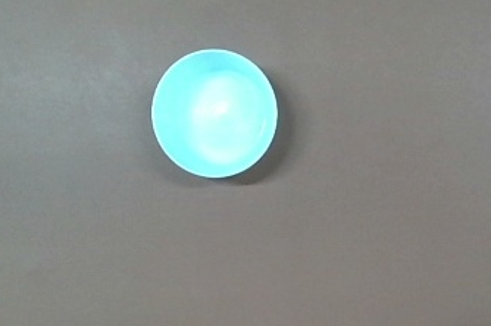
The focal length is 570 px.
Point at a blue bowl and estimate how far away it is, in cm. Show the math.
Location: (213, 112)
Opposite edges: (214, 49), (214, 176)
Span in the image = 176 - 49 = 127 px
True span ~ 12.2 cm
Depth = focal length * true span / span in the image = 570 * 12.2 / 127 = 54.8 cm
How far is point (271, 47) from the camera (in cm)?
56.6
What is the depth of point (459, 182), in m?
0.57
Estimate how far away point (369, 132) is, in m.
0.57
